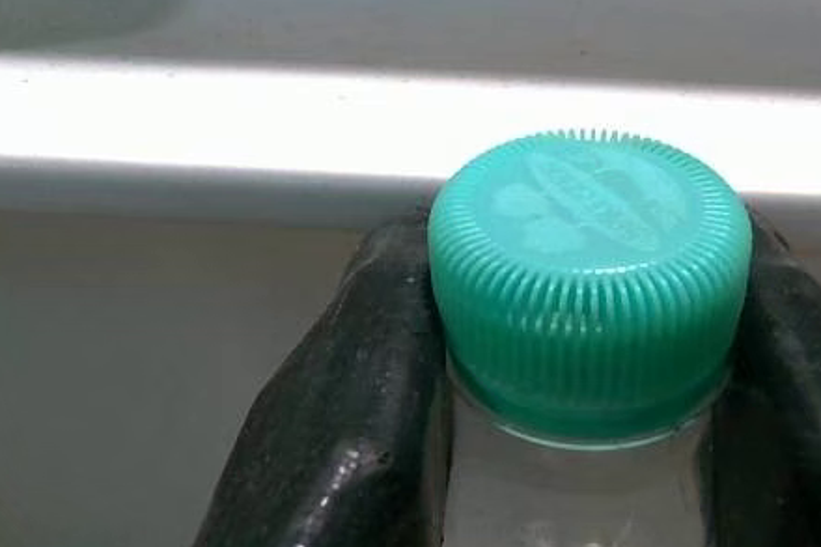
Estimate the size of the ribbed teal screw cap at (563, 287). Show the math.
Real size ≈ 2.9 cm
Edge pixels: (433, 287), (743, 287)
Apparent size = 743 - 433 = 310 px
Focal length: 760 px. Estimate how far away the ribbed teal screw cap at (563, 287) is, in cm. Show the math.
Distance from the camera = focal length × real size / apparent size = 760 × 2.9 / 310 = 7.1 cm
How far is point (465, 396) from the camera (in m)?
0.07
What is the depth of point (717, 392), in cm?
7.3
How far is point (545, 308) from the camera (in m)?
0.06
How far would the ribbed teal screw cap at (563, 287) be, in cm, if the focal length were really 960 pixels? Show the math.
Distance from the camera = focal length × real size / apparent size = 960 × 2.9 / 310 = 9.0 cm
